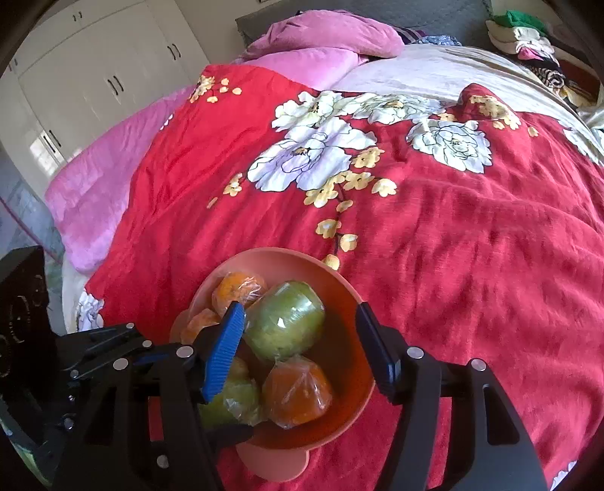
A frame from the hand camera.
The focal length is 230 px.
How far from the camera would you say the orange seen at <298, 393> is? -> Looks like 10cm.
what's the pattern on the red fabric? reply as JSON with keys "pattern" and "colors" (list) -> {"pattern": "floral", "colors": ["white", "yellow"]}
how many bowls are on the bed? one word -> One
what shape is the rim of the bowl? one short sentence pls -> The bowl's rim is round.
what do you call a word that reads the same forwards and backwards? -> A palindrome
